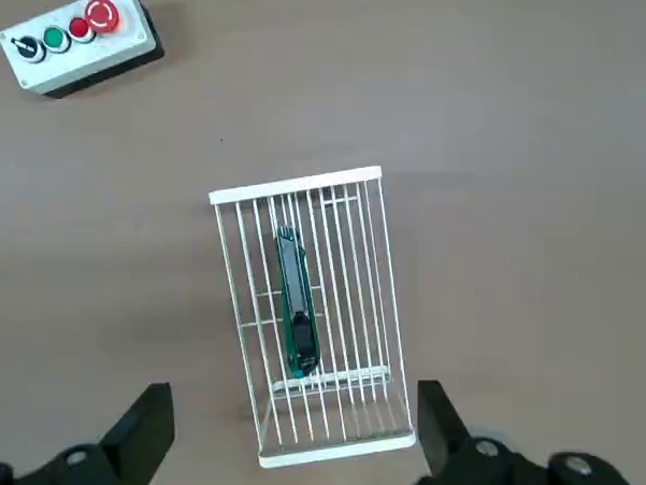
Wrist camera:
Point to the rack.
(245, 300)

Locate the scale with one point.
No scale in view, so I can't say.

